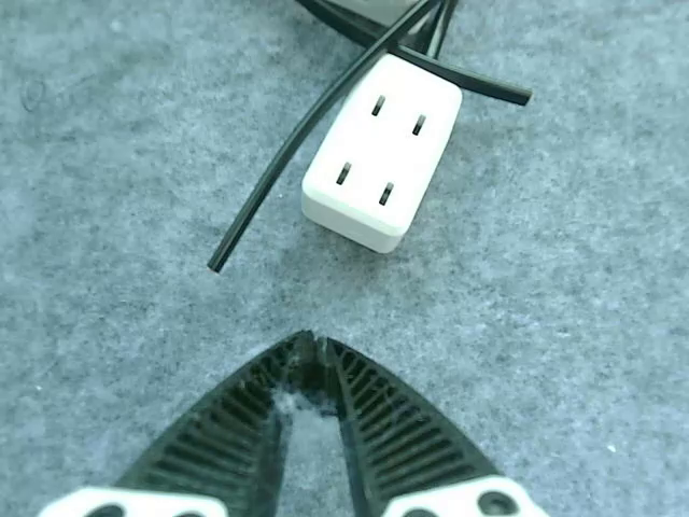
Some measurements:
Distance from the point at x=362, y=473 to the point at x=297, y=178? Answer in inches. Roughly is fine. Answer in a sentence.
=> The point at x=297, y=178 and the point at x=362, y=473 sit about 4 inches from each other.
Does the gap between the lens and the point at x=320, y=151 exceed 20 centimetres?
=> No.
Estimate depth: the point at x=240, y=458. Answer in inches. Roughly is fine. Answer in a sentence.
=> Relative to the camera, the point at x=240, y=458 sits at a depth of 3 inches.
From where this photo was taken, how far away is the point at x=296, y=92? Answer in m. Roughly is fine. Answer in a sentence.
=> The distance from the camera to the point at x=296, y=92 is 0.16 metres.
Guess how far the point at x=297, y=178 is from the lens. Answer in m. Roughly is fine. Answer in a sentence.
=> The point at x=297, y=178 lies at roughly 0.15 metres from the camera.
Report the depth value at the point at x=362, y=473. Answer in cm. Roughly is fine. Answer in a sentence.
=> The point at x=362, y=473 lies at roughly 8 centimetres from the camera.
